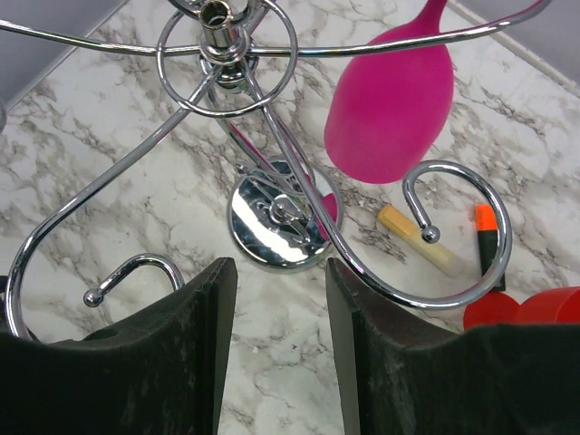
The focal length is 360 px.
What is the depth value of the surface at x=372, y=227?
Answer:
449 millimeters.
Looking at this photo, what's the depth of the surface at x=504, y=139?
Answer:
464 millimeters.
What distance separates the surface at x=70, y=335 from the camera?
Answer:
439 millimeters.
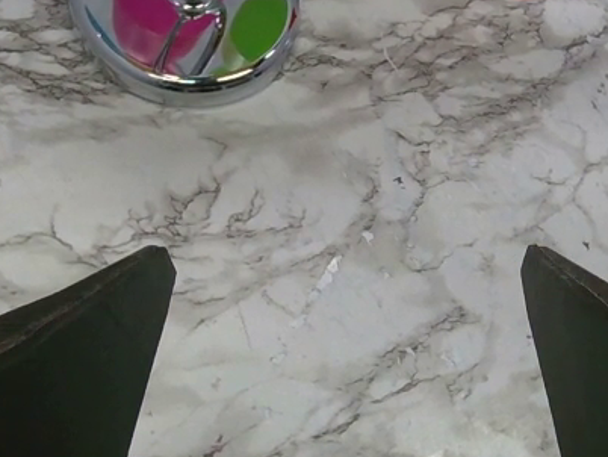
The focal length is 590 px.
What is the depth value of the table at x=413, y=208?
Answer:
401 millimeters.
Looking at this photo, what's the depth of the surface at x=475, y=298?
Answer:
394 millimeters.
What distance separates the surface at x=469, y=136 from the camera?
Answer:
425 millimeters.
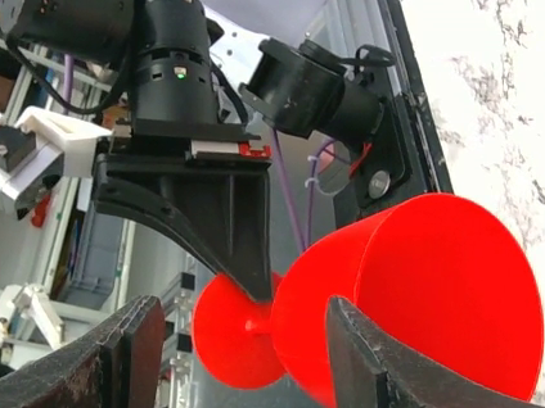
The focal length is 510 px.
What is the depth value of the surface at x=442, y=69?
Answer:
504 millimeters.
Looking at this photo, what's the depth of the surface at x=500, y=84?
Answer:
434 millimeters.
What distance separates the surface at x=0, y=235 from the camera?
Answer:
2160 millimeters.
